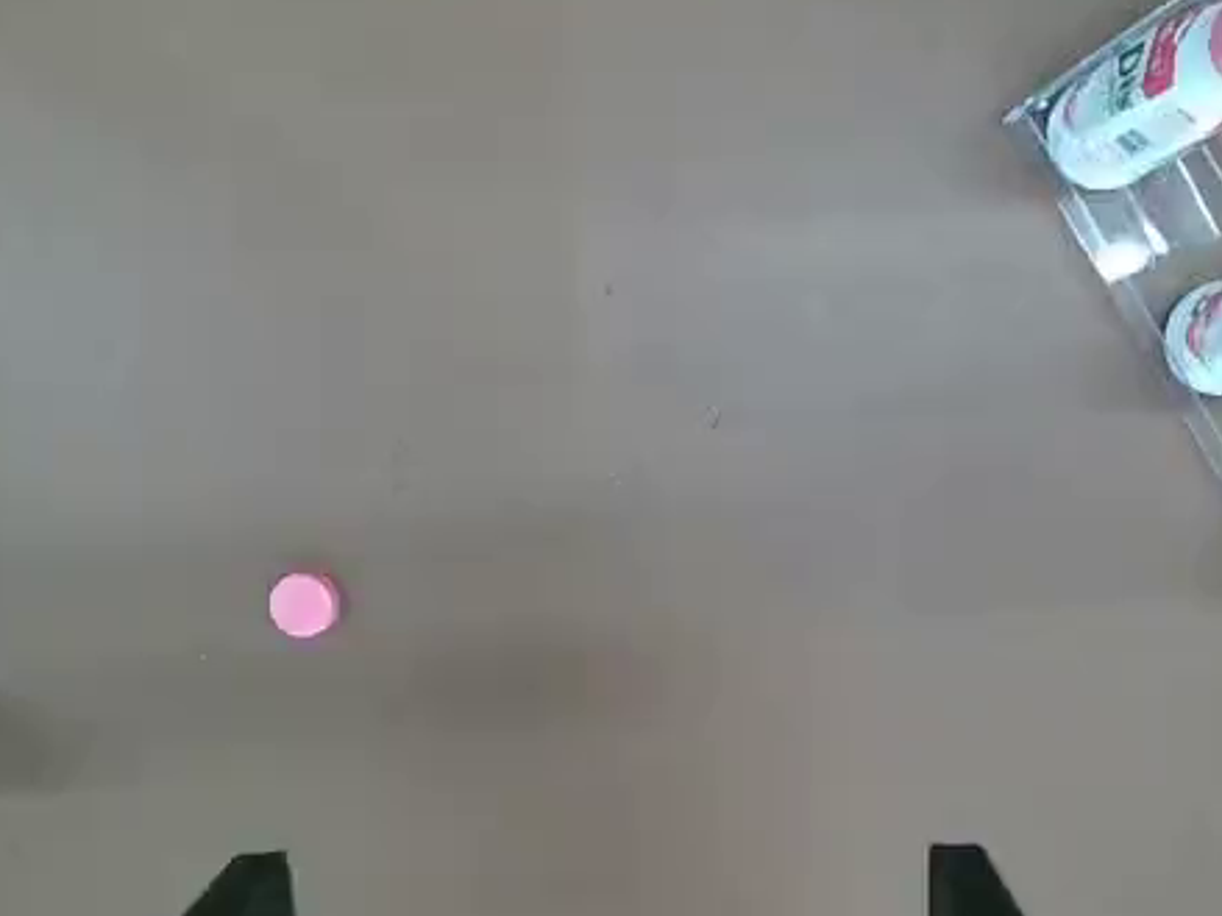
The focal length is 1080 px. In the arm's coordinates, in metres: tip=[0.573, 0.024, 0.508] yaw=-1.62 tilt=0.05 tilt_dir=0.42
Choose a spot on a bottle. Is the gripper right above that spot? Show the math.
Bottle: at (1206, 62)
Spot straight below the gripper: (687, 508)
Error right in the picture ~ 0.223 m
Error up in the picture ~ 0.206 m
Picture right, in the arm's axes = (cos(yaw), sin(yaw)) = (cos(-1.62), sin(-1.62)) = (-0.049, -0.999)
Picture up, in the arm's axes = (-sin(yaw), cos(yaw)) = (0.999, -0.049)
Move = error right * picture right + error up * picture up = 0.223 * (-0.049, -0.999) + 0.206 * (0.999, -0.049) = (0.195, -0.233) m
Goal = tip + move = (0.573, 0.024) + (0.195, -0.233) = (0.768, -0.209) m
Length of the move = sqrt(0.195**2 + (-0.233)**2) = 0.304 m
Lined up (within 0.02 m)? 0.304 >= 0.02, so no
